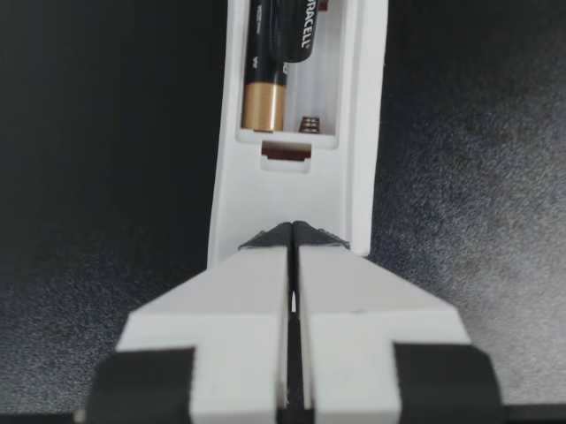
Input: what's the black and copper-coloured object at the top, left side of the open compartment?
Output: a battery
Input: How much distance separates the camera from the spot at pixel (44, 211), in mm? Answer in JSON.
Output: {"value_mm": 197}
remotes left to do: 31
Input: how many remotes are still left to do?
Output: There are 31 remotes left to do.
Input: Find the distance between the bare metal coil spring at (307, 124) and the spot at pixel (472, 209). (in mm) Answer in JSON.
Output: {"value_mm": 67}
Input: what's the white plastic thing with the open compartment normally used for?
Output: controlling a device remotely
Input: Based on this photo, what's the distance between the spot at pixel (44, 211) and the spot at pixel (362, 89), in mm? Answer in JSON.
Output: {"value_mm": 118}
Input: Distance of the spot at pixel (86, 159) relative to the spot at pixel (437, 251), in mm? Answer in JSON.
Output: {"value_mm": 128}
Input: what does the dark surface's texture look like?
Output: fine speckled grain
